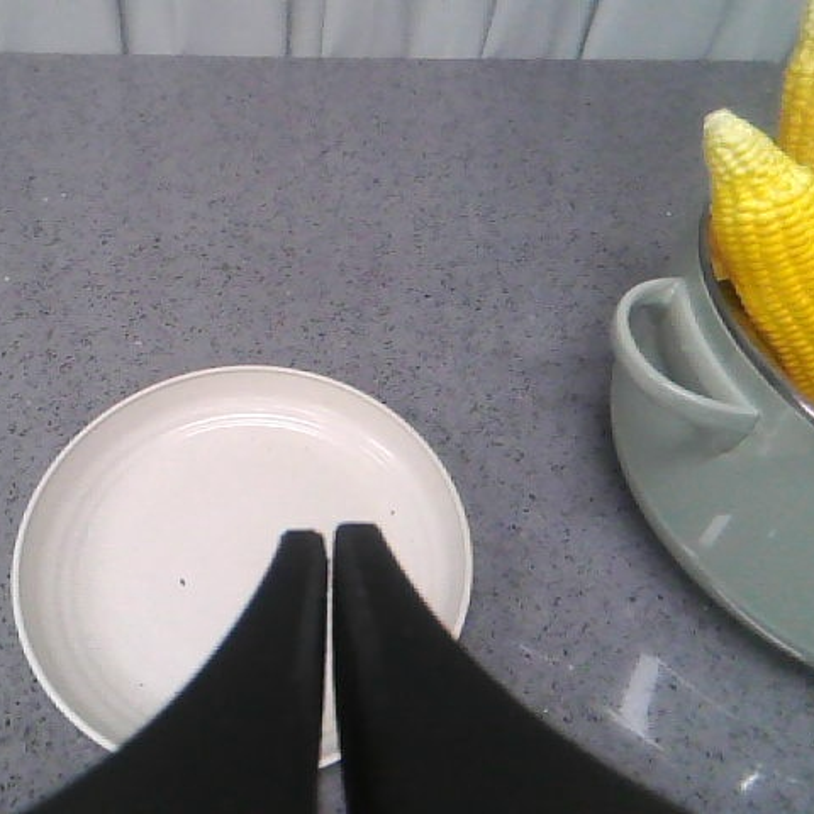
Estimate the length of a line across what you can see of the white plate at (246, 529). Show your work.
True size ~ 19.8 cm
Endpoints: (14, 606), (441, 465)
Apparent size = sqrt((441 - 14)**2 + (606 - 465)**2) = 450 px
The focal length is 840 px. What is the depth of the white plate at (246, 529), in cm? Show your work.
Depth = focal length * true size / apparent size = 840 * 19.8 / 450 = 37.0 cm
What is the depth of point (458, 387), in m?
0.471
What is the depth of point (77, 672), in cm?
34.0
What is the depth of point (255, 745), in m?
0.068
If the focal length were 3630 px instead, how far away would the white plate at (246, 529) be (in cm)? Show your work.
Depth = focal length * true size / apparent size = 3630 * 19.8 / 450 = 159.7 cm
